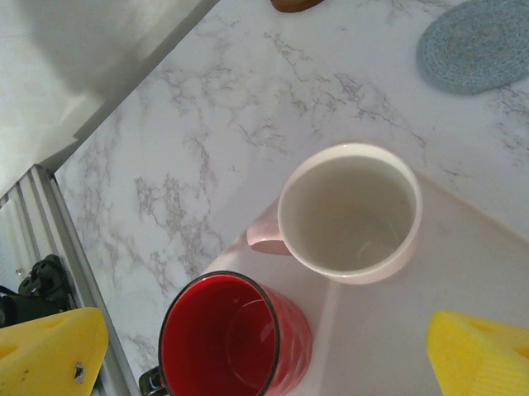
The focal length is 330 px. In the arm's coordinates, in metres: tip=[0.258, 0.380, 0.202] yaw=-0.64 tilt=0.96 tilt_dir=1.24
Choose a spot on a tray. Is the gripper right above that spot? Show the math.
Tray: at (469, 267)
Going straight down, the gripper lands at: (366, 349)
Error right in the image ≈ 0.081 m
Error up in the image ≈ 0.053 m
Image right, in the arm's axes = (cos(yaw), sin(yaw)) = (cos(-0.64), sin(-0.64)) = (0.802, -0.597)
Image up, in the arm's axes = (-sin(yaw), cos(yaw)) = (0.597, 0.802)
Move = error right · image right + error up · image up = 0.081 · (0.802, -0.597) + 0.053 · (0.597, 0.802) = (0.097, -0.006) m
Goal = tip + move = (0.258, 0.380) + (0.097, -0.006) = (0.355, 0.374) m
Distance to move = √(0.097² + (-0.006)²) = 0.097 m
Lined up (within 0.02 m)? 0.097 ≥ 0.02, so no
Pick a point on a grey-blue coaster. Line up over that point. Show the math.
Grey-blue coaster: at (473, 51)
Going straight down, the gripper lands at: (366, 349)
Error right in the image ≈ 0.129 m
Error up in the image ≈ 0.245 m
Image right, in the arm's axes = (cos(yaw), sin(yaw)) = (cos(-0.64), sin(-0.64)) = (0.802, -0.597)
Image up, in the arm's axes = (-sin(yaw), cos(yaw)) = (0.597, 0.802)
Move = error right · image right + error up · image up = 0.129 · (0.802, -0.597) + 0.245 · (0.597, 0.802) = (0.250, 0.119) m
Goal = tip + move = (0.258, 0.380) + (0.250, 0.119) = (0.508, 0.499) m
Distance to move = √(0.250² + 0.119²) = 0.277 m
Lined up before the move (within 0.02 m)? 0.277 ≥ 0.02, so no
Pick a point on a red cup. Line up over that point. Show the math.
Red cup: at (235, 337)
Going straight down, the gripper lands at: (366, 349)
Error right in the image ≈ -0.107 m
Error up in the image ≈ 0.010 m
Image right, in the arm's axes = (cos(yaw), sin(yaw)) = (cos(-0.64), sin(-0.64)) = (0.802, -0.597)
Image up, in the arm's axes = (-sin(yaw), cos(yaw)) = (0.597, 0.802)
Move = error right · image right + error up · image up = -0.107 · (0.802, -0.597) + 0.010 · (0.597, 0.802) = (-0.080, 0.072) m
Goal = tip + move = (0.258, 0.380) + (-0.080, 0.072) = (0.178, 0.452) m
Distance to move = √((-0.080)² + 0.072²) = 0.108 m
Lined up before the move (within 0.02 m)? 0.108 ≥ 0.02, so no
